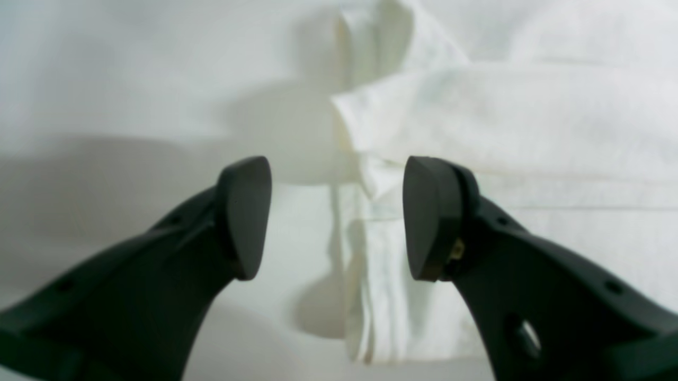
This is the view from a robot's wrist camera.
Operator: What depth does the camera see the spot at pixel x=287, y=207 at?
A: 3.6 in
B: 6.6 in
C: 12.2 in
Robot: B
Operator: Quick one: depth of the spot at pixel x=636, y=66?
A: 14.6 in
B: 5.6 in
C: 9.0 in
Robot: B
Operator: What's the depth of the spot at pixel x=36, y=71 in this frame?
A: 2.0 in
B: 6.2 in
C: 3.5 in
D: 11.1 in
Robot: B
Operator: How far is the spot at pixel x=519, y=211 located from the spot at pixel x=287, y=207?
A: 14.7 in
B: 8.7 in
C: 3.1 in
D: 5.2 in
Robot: D
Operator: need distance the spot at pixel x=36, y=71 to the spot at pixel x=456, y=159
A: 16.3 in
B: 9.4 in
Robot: B
